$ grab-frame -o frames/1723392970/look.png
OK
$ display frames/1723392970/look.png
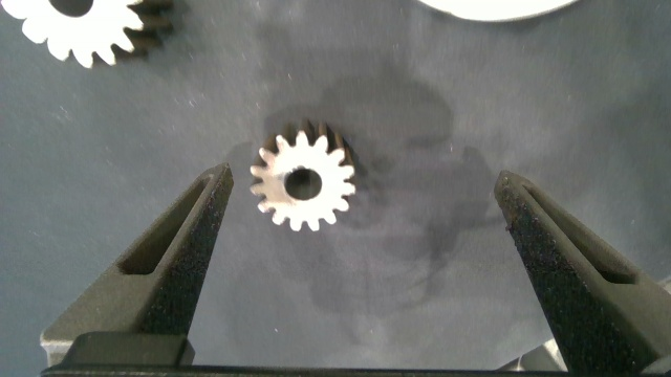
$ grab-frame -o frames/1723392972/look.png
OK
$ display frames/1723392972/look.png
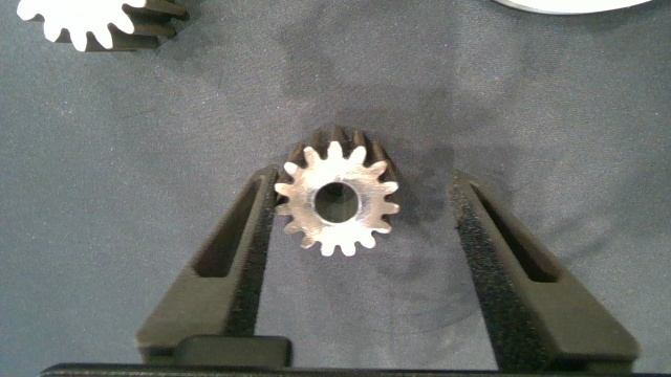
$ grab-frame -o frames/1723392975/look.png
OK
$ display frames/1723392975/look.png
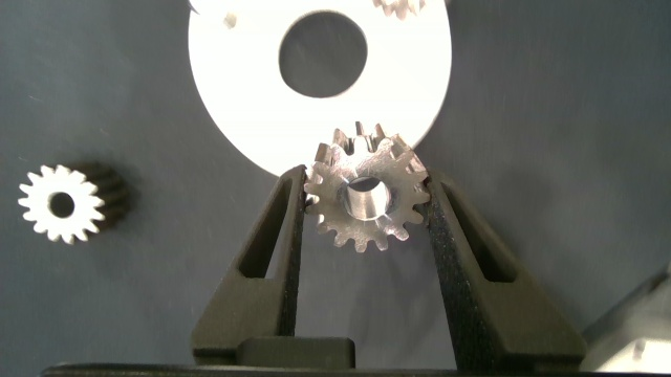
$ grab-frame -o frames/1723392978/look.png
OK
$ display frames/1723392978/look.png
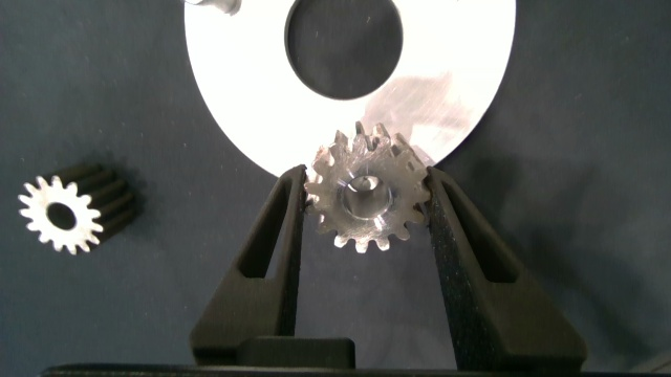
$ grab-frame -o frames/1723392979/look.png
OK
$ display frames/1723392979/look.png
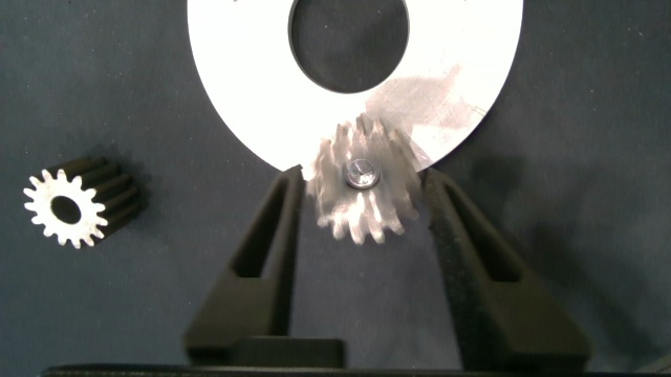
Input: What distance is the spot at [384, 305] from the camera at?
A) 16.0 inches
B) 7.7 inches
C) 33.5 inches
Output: B)
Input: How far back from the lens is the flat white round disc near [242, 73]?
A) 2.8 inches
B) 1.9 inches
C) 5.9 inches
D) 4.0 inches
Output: C)
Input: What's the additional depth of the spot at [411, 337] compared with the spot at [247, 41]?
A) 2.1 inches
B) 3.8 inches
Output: A)
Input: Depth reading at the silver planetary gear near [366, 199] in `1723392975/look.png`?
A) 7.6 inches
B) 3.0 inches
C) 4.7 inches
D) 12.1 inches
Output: C)
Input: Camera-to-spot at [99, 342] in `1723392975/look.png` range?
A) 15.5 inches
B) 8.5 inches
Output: B)
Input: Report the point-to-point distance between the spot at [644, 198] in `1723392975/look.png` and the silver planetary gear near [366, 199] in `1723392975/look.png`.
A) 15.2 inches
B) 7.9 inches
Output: B)
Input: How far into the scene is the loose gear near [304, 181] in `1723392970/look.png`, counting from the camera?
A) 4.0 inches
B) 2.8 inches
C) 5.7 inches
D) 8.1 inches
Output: C)
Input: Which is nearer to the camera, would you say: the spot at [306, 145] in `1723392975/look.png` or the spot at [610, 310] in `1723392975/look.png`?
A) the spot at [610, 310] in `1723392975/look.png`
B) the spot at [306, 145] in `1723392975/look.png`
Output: B)
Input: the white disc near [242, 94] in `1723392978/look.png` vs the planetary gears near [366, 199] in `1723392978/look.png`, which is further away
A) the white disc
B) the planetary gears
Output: A)
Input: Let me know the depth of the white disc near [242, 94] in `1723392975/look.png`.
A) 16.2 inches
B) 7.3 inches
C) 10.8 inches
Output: B)
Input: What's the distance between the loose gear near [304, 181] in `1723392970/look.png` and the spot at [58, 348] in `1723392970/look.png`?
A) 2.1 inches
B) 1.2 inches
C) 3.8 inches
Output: C)
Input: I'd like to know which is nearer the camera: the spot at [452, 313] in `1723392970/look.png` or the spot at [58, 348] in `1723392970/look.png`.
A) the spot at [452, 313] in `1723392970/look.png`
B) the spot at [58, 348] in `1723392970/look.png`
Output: B)
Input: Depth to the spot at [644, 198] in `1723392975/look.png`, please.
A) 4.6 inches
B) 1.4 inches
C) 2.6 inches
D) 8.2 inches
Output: D)
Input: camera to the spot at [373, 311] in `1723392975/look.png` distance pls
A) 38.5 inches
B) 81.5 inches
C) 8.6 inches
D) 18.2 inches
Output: C)
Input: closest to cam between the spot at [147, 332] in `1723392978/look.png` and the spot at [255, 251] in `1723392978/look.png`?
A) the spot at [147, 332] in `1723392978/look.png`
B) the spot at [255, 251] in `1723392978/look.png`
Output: B)
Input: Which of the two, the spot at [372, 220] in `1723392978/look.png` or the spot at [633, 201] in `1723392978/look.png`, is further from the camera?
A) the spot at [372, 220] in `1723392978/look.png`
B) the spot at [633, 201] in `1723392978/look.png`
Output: B)
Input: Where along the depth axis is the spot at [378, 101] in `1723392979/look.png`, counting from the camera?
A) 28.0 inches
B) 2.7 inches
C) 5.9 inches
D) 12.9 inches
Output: C)
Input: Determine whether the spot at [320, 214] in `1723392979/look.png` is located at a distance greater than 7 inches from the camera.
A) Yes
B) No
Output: B)
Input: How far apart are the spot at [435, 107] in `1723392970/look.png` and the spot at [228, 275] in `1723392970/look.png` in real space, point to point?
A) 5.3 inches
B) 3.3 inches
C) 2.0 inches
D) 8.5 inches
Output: A)
